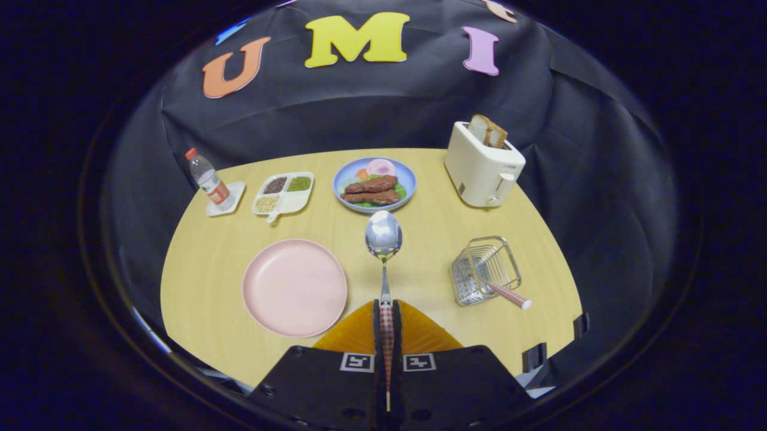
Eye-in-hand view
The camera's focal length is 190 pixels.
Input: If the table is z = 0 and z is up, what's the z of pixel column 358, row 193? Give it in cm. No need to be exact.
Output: 3cm
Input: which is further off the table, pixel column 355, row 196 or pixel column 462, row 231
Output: pixel column 355, row 196
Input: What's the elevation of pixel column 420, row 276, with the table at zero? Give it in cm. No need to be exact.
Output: 0cm
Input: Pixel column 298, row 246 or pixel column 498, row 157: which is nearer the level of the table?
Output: pixel column 298, row 246
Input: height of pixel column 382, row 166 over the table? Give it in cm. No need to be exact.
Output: 3cm
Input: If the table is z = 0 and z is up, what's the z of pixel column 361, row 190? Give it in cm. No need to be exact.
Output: 4cm
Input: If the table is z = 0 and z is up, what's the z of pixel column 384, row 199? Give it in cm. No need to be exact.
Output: 4cm
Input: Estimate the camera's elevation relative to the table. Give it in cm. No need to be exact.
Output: 33cm
